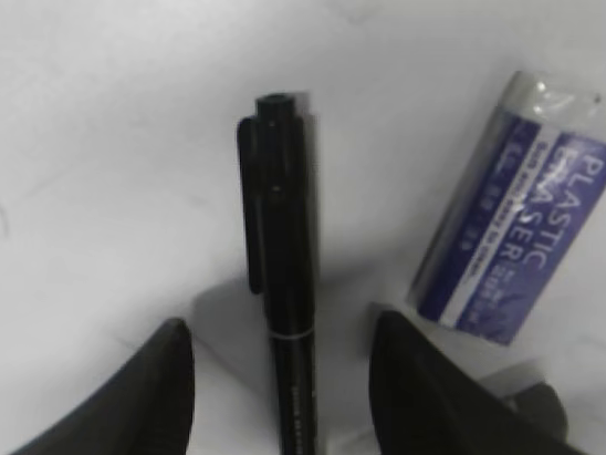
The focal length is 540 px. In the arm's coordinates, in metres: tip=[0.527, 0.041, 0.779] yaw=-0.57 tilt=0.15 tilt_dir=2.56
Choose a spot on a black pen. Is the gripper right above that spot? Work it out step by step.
Black pen: pixel (283, 221)
Spot straight below the gripper: (282, 359)
Gap right in the picture ≈ 0.001 m
Gap up in the picture ≈ 0.036 m
Picture right, in the arm's axes = (cos(yaw), sin(yaw)) = (cos(-0.57), sin(-0.57)) = (0.842, -0.540)
Picture up, in the arm's axes = (-sin(yaw), cos(yaw)) = (0.540, 0.842)
Move = gap right * picture right + gap up * picture up = 0.001 * (0.842, -0.540) + 0.036 * (0.540, 0.842) = (0.020, 0.030) m
Goal = tip + move = (0.527, 0.041) + (0.020, 0.030) = (0.547, 0.071) m
Length of the move = sqrt(0.020^2 + 0.030^2) = 0.036 m
Lined up (within 0.02 m)? 0.036 >= 0.02, so no
